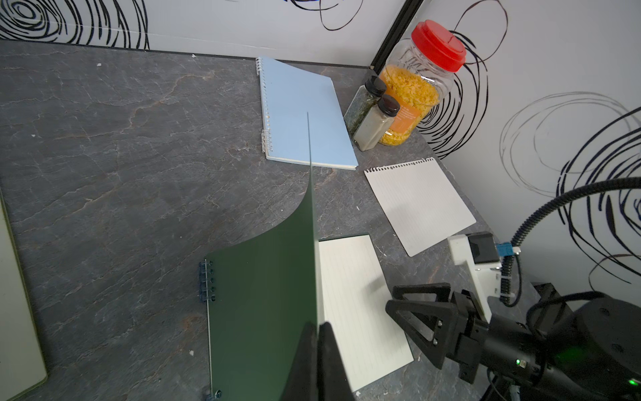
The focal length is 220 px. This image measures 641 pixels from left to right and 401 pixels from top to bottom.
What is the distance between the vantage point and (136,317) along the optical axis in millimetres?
230

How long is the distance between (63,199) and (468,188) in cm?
79.6

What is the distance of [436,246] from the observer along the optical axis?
0.446 m

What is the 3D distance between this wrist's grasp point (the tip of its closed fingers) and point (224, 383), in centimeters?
18.3

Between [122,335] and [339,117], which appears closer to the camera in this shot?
[122,335]

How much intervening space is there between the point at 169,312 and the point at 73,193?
17.3cm

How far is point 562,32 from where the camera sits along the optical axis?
0.428m

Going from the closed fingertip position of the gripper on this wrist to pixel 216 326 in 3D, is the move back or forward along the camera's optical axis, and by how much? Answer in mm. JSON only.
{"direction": "forward", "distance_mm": 136}

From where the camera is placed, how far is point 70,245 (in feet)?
0.777

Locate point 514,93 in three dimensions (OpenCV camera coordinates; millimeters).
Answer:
(439, -229, 501)

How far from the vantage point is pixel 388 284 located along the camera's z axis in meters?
0.364

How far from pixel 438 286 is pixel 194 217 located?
0.350 meters

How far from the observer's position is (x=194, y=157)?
0.336 m

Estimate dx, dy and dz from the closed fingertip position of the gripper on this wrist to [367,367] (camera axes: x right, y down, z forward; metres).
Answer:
(0.063, 0.150, 0.196)

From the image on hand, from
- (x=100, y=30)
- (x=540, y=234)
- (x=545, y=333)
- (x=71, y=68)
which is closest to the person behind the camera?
(x=545, y=333)

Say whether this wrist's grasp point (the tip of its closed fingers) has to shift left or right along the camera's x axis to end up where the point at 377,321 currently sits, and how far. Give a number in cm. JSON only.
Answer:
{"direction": "right", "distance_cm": 8.5}

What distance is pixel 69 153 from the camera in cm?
27.5

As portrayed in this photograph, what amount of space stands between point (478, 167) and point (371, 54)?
45.3 cm

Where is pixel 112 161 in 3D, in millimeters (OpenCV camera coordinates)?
(-266, -49, 290)

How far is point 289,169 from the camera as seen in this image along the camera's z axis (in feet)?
1.307

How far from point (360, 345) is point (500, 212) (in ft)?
1.694

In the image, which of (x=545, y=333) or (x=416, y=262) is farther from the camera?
(x=416, y=262)

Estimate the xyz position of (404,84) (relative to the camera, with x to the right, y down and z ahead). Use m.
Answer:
(0.167, -0.215, 0.436)

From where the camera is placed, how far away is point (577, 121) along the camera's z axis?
0.437m

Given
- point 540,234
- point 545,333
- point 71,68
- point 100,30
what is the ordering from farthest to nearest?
1. point 540,234
2. point 100,30
3. point 71,68
4. point 545,333

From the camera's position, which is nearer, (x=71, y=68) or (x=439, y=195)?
(x=71, y=68)

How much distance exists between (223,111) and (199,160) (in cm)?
11.3
